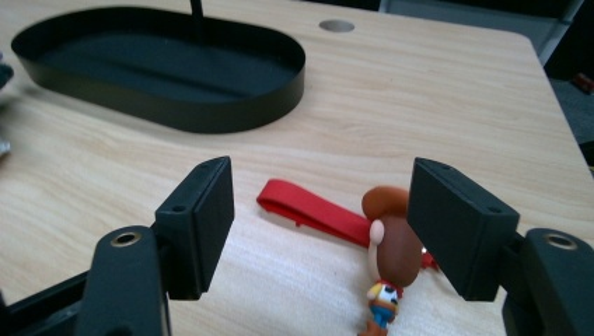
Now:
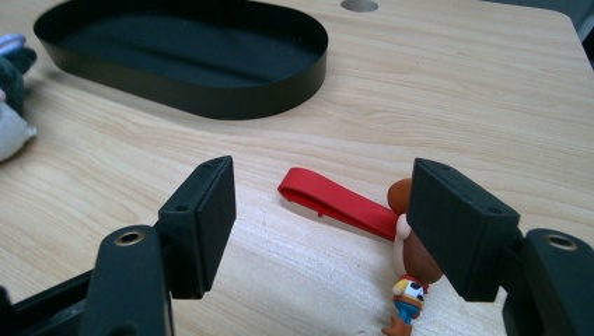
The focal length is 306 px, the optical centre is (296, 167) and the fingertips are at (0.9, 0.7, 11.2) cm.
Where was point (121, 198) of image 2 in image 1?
[97, 212]
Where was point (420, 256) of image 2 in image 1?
[394, 261]
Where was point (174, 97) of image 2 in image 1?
[154, 112]
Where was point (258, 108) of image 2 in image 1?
[238, 122]
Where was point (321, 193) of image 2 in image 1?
[299, 203]
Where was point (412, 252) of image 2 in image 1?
[385, 257]
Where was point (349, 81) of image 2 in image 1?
[327, 97]
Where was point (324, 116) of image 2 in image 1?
[302, 130]
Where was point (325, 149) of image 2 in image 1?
[303, 161]
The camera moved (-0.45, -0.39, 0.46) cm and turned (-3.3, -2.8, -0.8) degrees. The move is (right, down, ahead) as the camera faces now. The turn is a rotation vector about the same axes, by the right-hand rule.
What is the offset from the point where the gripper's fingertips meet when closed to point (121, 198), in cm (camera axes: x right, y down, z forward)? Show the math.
In image 1: (97, 212)
Lens distortion: small
Corrected for the turn = (97, 212) rotated by (3.3, 2.8, 0.8) degrees = (118, 190)
Disparity in y = 190 - 198 = -8 px, too small to triangulate
Depth: about 18.5 cm
Right of the camera = (x - centre x) * depth / focal length = (121 - 296) * 18.5 / 306 = -10.6 cm
Down from the camera = (y - centre y) * depth / focal length = (198 - 167) * 18.5 / 306 = 1.9 cm
From the fingertips = (right, down, depth) - fingertips = (-10.6, 1.9, 18.5) - (0.9, 0.7, 11.2) = (-11.5, 1.2, 7.3) cm
If I closed now, would that point be between the fingertips? no
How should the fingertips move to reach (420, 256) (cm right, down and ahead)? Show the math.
In image 1: (394, 261)
Lens distortion: small, but there's too little parallax to triangulate reliably
Depth: about 13.1 cm
Right of the camera = (x - centre x) * depth / focal length = (420 - 296) * 13.1 / 306 = 5.3 cm
Down from the camera = (y - centre y) * depth / focal length = (256 - 167) * 13.1 / 306 = 3.8 cm
From the fingertips = (right, down, depth) - fingertips = (5.3, 3.8, 13.1) - (0.9, 0.7, 11.2) = (4.4, 3.1, 1.9) cm
If I closed now, would that point be between the fingertips? no
